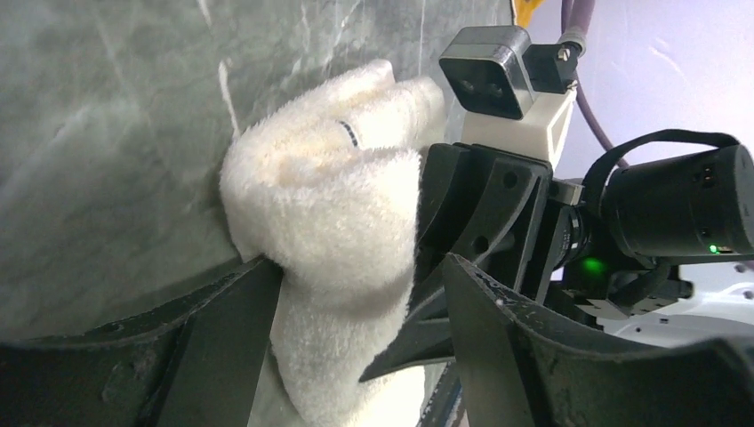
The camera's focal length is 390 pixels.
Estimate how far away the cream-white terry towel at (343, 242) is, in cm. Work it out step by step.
Actual size ≈ 7.0 cm
Edges: (231, 234), (413, 248)
Size in pixels = √((413 - 231)² + (248 - 234)²) = 183 px
Depth = focal length × actual size / size in pixels = 390 × 7.0 / 183 = 14.9 cm
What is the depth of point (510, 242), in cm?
18.4
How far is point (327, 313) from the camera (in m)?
0.151
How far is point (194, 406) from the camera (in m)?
0.079
